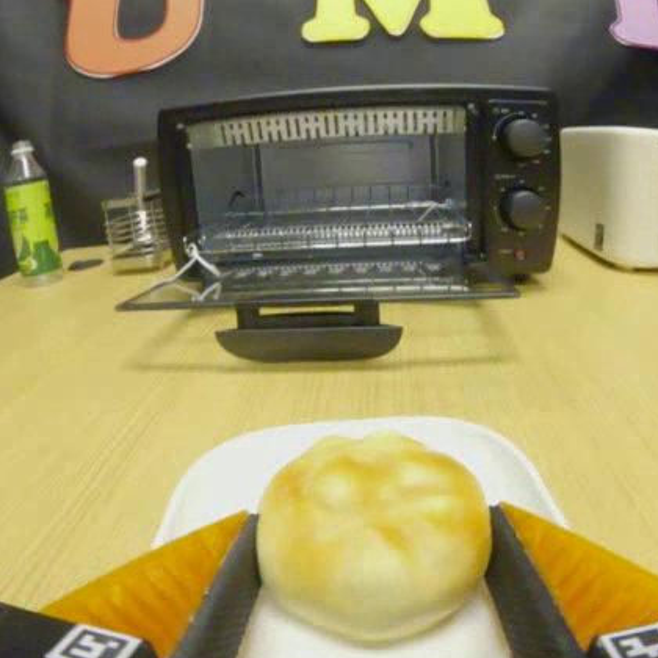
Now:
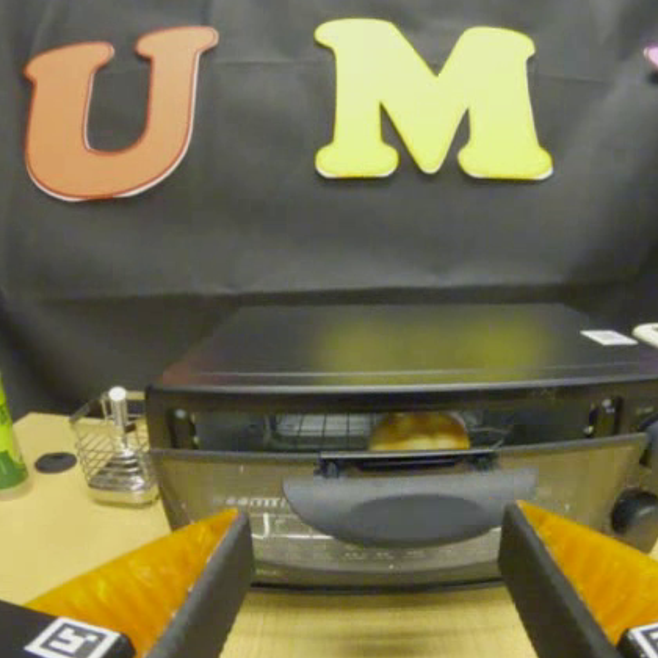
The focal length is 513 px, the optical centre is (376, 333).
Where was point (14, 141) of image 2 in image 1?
[55, 41]
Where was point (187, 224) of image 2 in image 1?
[200, 86]
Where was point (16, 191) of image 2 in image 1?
[57, 77]
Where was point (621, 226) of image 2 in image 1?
[568, 73]
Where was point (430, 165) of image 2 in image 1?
[396, 29]
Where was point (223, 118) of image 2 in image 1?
[226, 7]
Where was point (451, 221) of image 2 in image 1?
[418, 70]
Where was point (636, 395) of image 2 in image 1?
[498, 104]
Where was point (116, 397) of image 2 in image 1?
[139, 167]
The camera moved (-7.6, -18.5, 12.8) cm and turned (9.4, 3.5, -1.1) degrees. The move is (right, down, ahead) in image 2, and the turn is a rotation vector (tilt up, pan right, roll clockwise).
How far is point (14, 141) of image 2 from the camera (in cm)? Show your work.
In image 1: (55, 41)
Lens distortion: too large to triangulate
Estimated depth ≈ 56.9 cm
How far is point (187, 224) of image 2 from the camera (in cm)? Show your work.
In image 1: (200, 86)
Lens distortion: too large to triangulate
Estimated depth ≈ 63.3 cm
